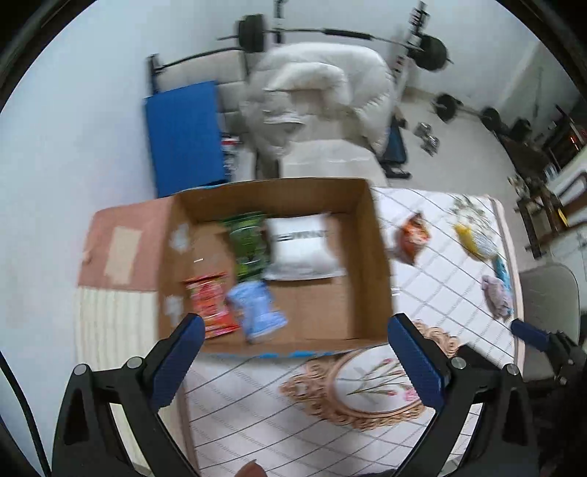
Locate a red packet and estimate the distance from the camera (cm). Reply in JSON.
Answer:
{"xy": [208, 304], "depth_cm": 34.5}

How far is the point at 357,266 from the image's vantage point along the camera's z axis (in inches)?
15.79

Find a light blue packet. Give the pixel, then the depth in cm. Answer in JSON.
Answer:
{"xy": [256, 312], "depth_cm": 33.6}

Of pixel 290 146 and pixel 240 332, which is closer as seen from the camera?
pixel 240 332

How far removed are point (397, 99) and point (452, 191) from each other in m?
0.955

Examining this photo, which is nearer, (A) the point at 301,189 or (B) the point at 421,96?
(A) the point at 301,189

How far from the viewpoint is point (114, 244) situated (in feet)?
1.379

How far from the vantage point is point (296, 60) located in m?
0.548

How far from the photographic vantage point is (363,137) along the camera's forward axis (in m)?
0.846

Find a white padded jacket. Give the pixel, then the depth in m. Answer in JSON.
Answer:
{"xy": [323, 98], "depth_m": 0.699}

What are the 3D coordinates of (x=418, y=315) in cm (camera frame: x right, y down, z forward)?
(23.8, 13.0, 37.7)

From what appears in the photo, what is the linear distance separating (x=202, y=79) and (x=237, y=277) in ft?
2.668

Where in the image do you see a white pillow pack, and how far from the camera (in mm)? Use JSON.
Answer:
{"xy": [301, 250], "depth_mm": 353}

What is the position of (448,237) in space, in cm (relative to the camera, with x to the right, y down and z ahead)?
(34.9, -2.5, 42.7)

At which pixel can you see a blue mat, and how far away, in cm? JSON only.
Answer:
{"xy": [183, 135], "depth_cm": 69.9}

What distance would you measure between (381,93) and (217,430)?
1.098 metres

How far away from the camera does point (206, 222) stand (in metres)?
0.432

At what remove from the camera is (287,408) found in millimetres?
327

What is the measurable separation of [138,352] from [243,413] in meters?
0.252

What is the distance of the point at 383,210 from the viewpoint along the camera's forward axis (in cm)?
44.5

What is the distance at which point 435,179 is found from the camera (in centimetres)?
133.0

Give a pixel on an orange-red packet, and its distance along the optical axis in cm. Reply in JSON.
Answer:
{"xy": [412, 235], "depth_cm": 37.7}

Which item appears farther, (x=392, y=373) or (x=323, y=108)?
(x=323, y=108)
